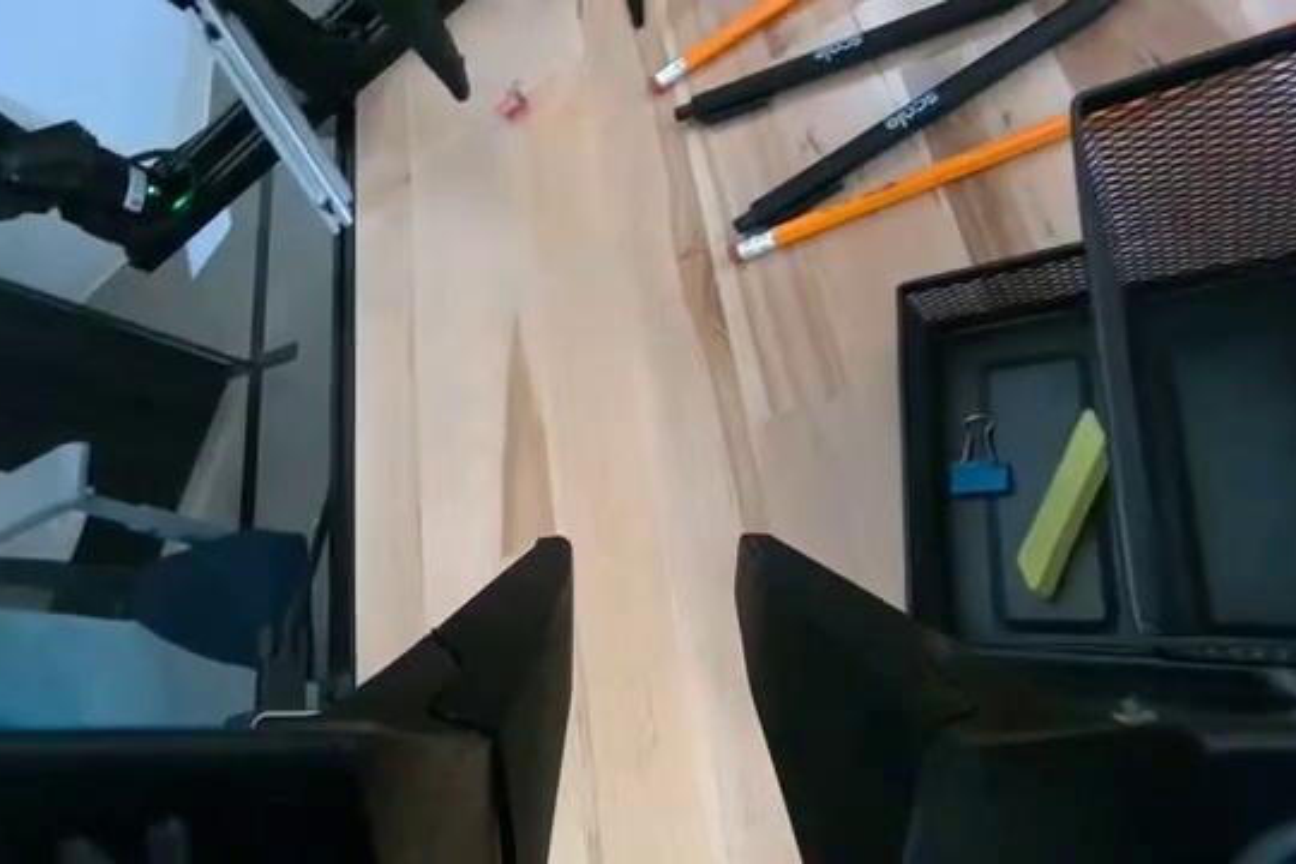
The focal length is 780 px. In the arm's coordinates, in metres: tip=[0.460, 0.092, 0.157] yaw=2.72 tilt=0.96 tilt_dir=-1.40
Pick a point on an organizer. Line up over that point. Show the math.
Organizer: at (1165, 325)
Where the gripper would land: (967, 661)
Error right in the picture ≈ 0.068 m
Error up in the picture ≈ 0.086 m
Picture right, in the arm's axes = (cos(yaw), sin(yaw)) = (cos(2.72), sin(2.72)) = (-0.912, 0.409)
Picture up, in the arm's axes = (-sin(yaw), cos(yaw)) = (-0.409, -0.912)
Move = error right × picture right + error up × picture up = 0.068 × (-0.912, 0.409) + 0.086 × (-0.409, -0.912) = (-0.097, -0.051) m
New position = tip + move = (0.460, 0.092) + (-0.097, -0.051) = (0.363, 0.041) m
Length of the move = √((-0.097)² + (-0.051)²) = 0.110 m
Lined up already (within 0.02 m)? 0.110 ≥ 0.02, so no
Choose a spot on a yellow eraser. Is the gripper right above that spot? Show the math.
Yellow eraser: at (1074, 488)
Where the gripper would land: (967, 661)
Error right in the picture ≈ 0.037 m
Error up in the picture ≈ 0.044 m
Picture right, in the arm's axes = (cos(yaw), sin(yaw)) = (cos(2.72), sin(2.72)) = (-0.912, 0.409)
Picture up, in the arm's axes = (-sin(yaw), cos(yaw)) = (-0.409, -0.912)
Move = error right × picture right + error up × picture up = 0.037 × (-0.912, 0.409) + 0.044 × (-0.409, -0.912) = (-0.052, -0.025) m
New position = tip + move = (0.460, 0.092) + (-0.052, -0.025) = (0.408, 0.067) m
Length of the move = √((-0.052)² + (-0.025)²) = 0.058 m
Lined up (within 0.02 m)? 0.058 ≥ 0.02, so no
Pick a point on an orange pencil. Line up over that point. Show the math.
Orange pencil: at (697, 58)
Where the gripper would land: (967, 661)
Error right in the picture ≈ -0.065 m
Error up in the picture ≈ 0.261 m
Picture right, in the arm's axes = (cos(yaw), sin(yaw)) = (cos(2.72), sin(2.72)) = (-0.912, 0.409)
Picture up, in the arm's axes = (-sin(yaw), cos(yaw)) = (-0.409, -0.912)
Move = error right × picture right + error up × picture up = -0.065 × (-0.912, 0.409) + 0.261 × (-0.409, -0.912) = (-0.047, -0.265) m
New position = tip + move = (0.460, 0.092) + (-0.047, -0.265) = (0.413, -0.173) m
Length of the move = √((-0.047)² + (-0.265)²) = 0.269 m
Lined up already (within 0.02 m)? 0.269 ≥ 0.02, so no
